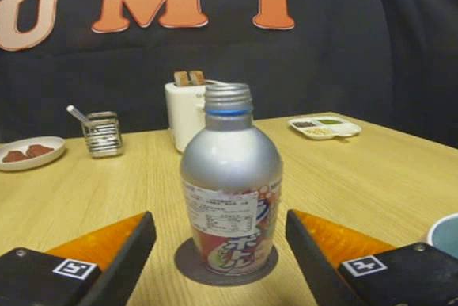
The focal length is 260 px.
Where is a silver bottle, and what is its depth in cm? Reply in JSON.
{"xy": [232, 162], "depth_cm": 14.6}
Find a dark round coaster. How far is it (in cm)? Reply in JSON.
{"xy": [193, 269], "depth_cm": 18.9}
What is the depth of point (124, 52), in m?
0.631
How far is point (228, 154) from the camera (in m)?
0.148
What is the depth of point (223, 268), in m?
0.174
